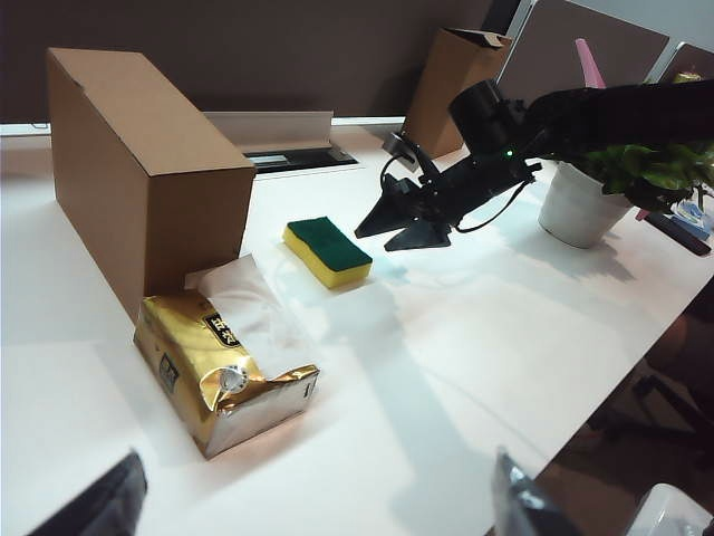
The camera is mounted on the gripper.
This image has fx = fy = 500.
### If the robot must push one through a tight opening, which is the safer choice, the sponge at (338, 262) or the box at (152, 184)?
the sponge

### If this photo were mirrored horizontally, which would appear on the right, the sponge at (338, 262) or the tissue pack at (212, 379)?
the tissue pack

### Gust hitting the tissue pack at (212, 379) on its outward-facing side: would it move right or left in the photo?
right

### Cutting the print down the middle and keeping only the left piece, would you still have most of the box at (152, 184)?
yes

